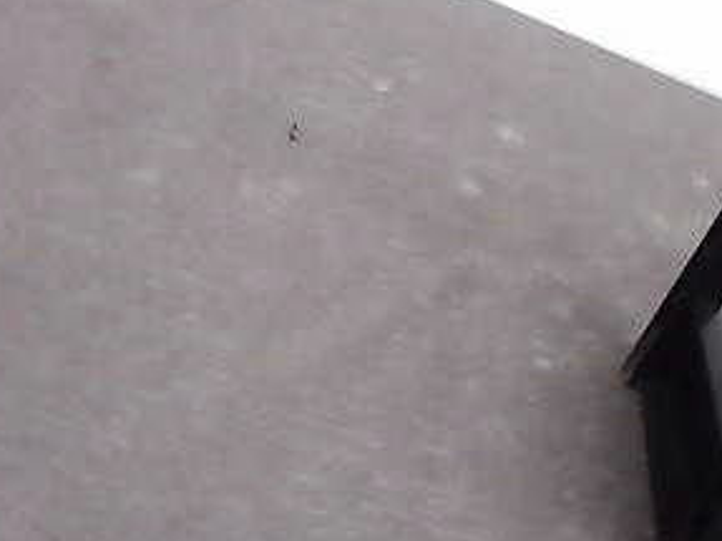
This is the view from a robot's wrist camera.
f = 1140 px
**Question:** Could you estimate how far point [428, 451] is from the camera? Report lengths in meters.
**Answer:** 0.33 meters, roughly.

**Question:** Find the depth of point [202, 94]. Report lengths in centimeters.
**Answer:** It's about 47 centimeters away.

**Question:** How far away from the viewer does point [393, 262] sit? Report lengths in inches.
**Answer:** 16 inches, roughly.

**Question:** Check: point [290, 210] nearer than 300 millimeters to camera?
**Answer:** no

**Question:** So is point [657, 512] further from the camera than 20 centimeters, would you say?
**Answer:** yes

